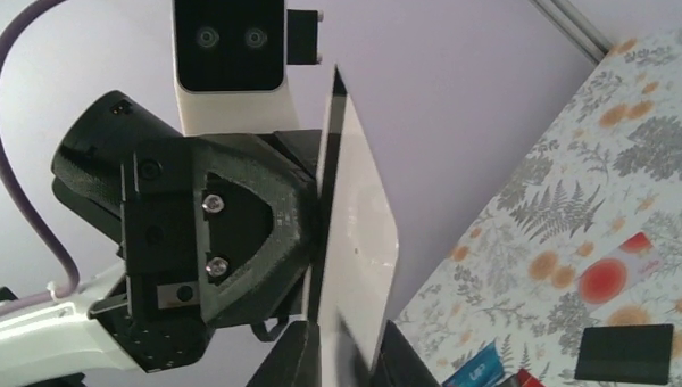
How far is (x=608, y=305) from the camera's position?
474mm

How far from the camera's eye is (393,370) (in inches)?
2.78

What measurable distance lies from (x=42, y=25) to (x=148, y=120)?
541mm

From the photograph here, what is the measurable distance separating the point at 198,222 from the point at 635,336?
16.49 inches

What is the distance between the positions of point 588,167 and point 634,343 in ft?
0.879

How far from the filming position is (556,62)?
0.797 m

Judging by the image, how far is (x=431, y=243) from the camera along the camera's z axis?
814mm

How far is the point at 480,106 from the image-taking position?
78.9cm

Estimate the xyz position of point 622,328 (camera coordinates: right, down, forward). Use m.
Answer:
(0.254, 0.122, 0.446)

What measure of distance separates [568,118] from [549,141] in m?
0.045

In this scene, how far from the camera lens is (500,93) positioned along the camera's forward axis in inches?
31.14

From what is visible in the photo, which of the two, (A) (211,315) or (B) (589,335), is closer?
(A) (211,315)

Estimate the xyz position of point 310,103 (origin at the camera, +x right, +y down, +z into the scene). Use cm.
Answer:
(-4.7, -14.0, 74.7)

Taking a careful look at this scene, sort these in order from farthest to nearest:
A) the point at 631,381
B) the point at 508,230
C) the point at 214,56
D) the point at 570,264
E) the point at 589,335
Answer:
the point at 508,230, the point at 570,264, the point at 589,335, the point at 631,381, the point at 214,56

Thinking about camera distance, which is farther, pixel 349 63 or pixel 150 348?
pixel 349 63

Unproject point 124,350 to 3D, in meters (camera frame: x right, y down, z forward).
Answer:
(-0.134, 0.096, 0.304)

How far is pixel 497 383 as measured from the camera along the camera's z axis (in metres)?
0.530

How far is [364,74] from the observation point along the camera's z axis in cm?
74.8

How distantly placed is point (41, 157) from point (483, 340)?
647mm

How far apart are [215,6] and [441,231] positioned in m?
0.684

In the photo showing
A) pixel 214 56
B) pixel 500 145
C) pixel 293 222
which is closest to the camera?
pixel 293 222

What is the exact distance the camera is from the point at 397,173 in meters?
0.784

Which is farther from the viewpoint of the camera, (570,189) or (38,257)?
(38,257)
